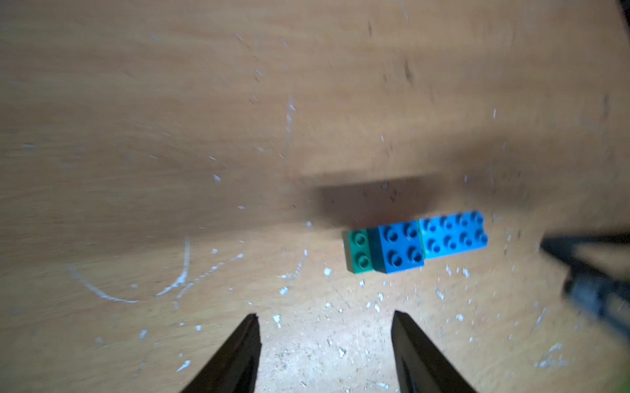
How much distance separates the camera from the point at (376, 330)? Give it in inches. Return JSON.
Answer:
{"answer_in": 9.5}
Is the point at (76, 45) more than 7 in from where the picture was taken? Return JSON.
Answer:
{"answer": true}
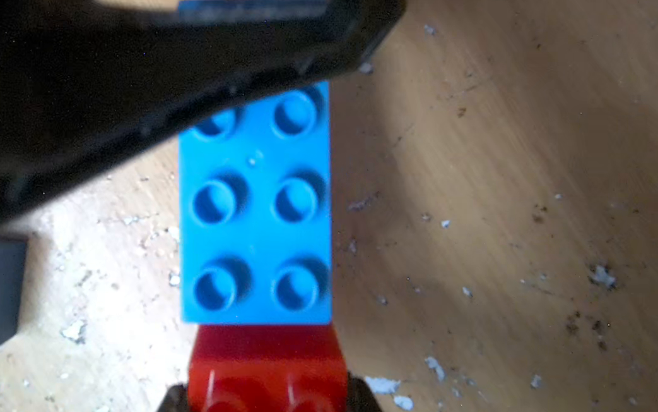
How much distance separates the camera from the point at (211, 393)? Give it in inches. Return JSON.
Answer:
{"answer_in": 2.9}
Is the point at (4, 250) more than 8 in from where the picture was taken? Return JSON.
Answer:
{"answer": false}
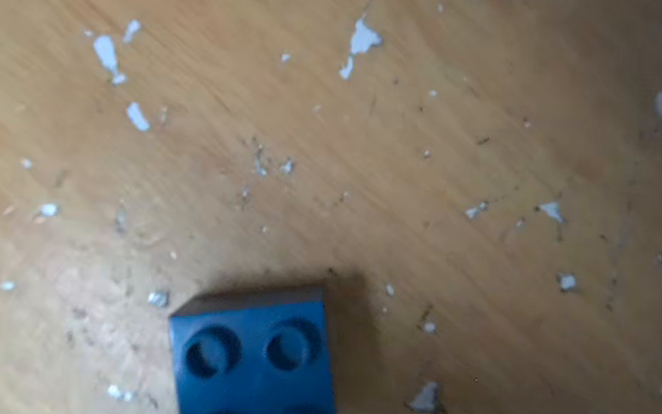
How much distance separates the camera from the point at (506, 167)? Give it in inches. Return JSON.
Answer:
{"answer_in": 5.2}
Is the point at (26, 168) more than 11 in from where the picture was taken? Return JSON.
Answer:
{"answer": false}
